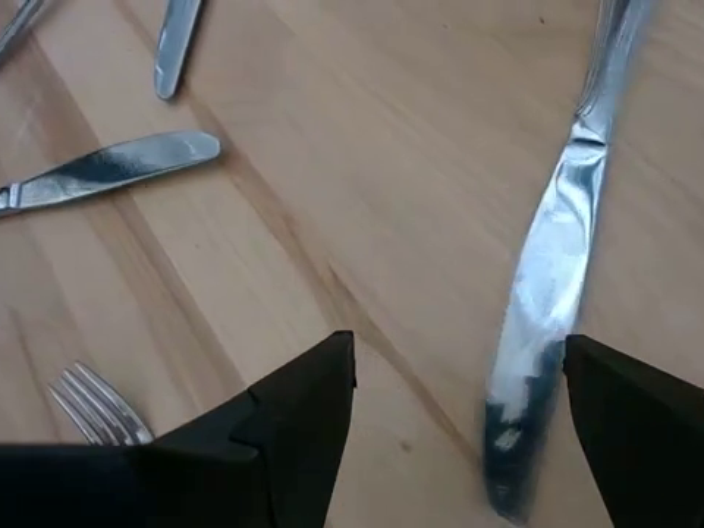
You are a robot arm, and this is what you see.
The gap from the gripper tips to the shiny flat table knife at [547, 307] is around 36mm.
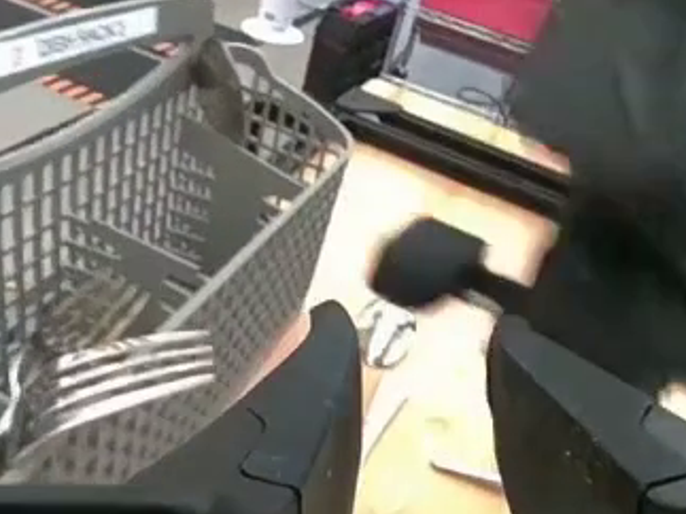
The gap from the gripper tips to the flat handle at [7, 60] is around 208mm.
